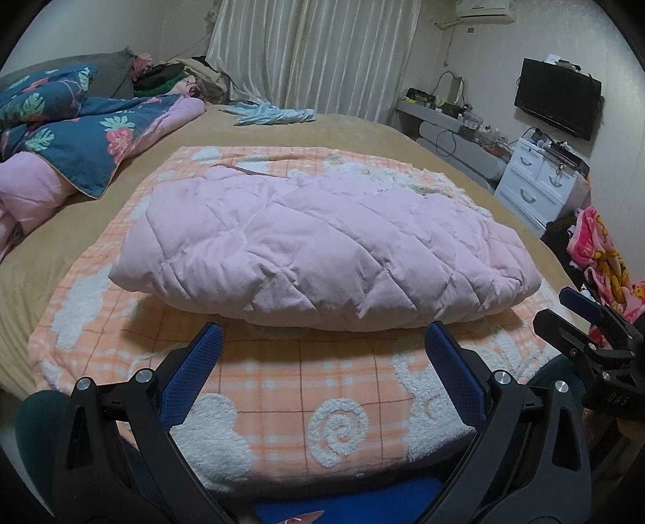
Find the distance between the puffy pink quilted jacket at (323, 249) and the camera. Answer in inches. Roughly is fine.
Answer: 9 in
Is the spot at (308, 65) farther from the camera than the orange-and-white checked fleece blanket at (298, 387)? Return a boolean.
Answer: true
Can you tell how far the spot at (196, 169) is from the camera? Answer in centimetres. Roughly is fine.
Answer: 57 cm
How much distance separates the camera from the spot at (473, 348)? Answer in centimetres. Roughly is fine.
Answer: 28 cm
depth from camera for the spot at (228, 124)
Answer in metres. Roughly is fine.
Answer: 1.02 m
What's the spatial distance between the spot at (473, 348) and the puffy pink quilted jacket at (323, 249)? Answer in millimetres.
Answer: 253 mm
